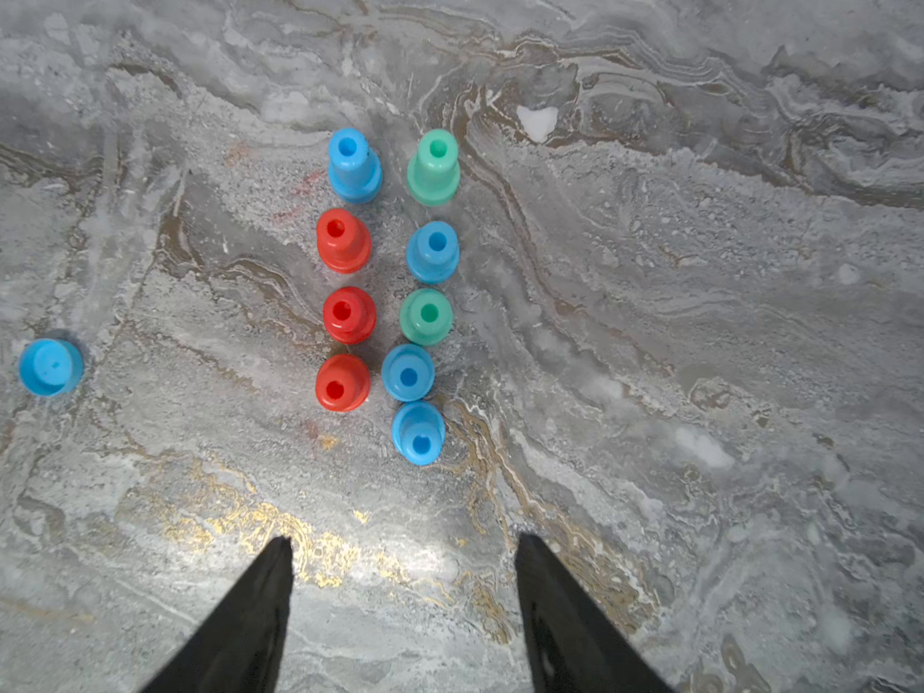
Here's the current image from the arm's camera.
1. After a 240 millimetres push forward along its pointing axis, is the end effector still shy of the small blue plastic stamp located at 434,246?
nope
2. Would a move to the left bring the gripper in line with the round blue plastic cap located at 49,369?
yep
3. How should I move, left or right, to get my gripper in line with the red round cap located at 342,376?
left
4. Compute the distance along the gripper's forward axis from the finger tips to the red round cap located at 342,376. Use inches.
around 3.0 inches
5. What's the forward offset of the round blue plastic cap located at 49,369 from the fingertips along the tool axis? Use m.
around 0.101 metres
